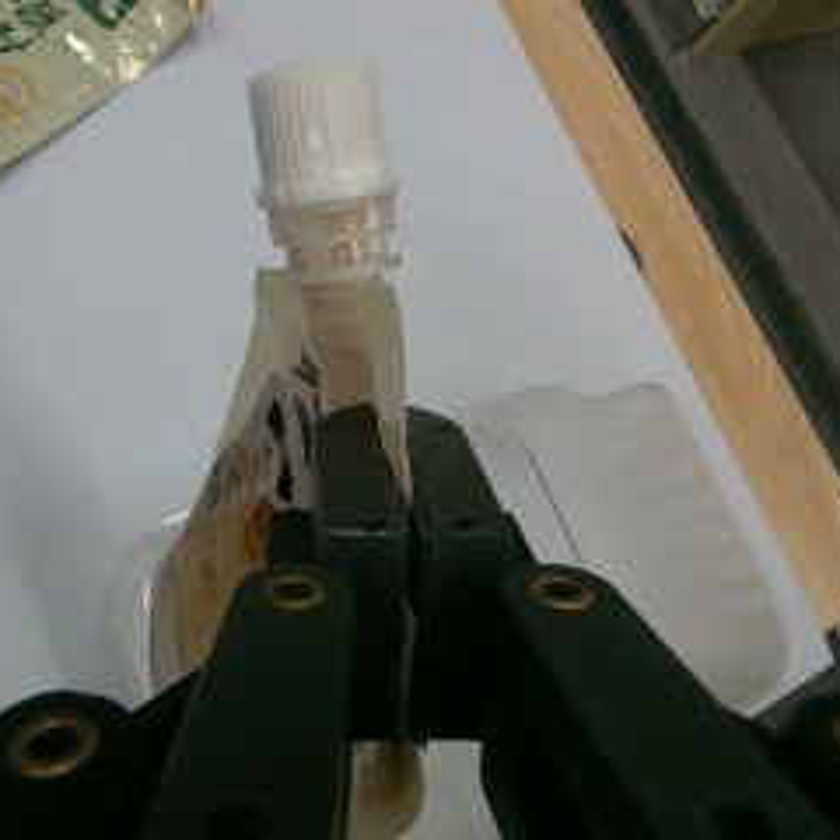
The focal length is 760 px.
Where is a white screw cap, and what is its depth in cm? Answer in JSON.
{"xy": [313, 96], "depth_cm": 9.1}
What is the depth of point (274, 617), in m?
0.07
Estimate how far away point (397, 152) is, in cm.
42.0
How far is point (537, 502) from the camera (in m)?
0.38
